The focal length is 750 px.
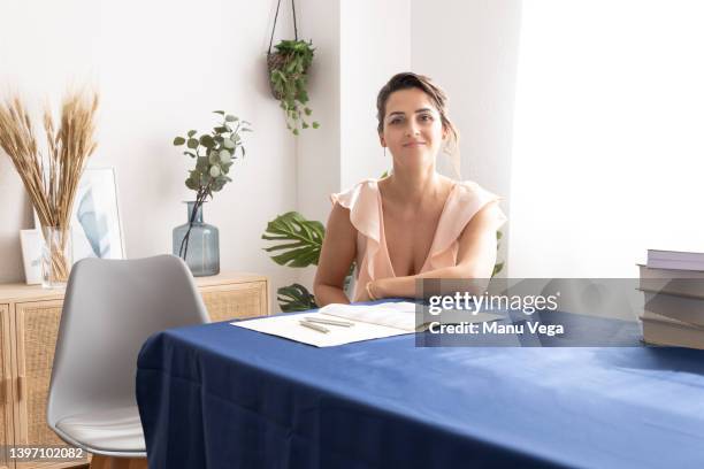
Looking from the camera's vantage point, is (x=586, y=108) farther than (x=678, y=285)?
Yes

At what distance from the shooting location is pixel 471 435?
2.53 ft

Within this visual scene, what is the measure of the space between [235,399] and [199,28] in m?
2.72

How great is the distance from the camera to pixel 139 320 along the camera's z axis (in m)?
2.11

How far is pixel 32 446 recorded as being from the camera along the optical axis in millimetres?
2668

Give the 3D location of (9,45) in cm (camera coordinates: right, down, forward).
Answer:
(-135, -75, 295)

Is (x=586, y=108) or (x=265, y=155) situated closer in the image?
(x=586, y=108)

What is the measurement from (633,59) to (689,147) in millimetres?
389

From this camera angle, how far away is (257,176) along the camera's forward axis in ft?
12.2

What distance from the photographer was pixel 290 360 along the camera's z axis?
43.8 inches

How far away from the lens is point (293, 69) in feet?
11.9

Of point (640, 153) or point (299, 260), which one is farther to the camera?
point (299, 260)

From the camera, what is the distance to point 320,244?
10.6 feet

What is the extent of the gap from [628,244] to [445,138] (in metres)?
0.83

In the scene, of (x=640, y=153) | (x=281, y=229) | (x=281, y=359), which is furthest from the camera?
(x=281, y=229)

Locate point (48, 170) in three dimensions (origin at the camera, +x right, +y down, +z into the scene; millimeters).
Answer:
(-1210, -255, 2980)

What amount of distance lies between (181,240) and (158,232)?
23 cm

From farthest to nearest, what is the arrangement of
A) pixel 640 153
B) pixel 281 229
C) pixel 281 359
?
pixel 281 229, pixel 640 153, pixel 281 359

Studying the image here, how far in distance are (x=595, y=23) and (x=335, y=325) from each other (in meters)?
1.90

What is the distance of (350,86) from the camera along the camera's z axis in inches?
143

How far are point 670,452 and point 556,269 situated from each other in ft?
7.15

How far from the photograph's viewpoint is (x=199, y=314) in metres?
2.13

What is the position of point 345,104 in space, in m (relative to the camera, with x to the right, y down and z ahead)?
(-0.03, -0.63, 3.62)
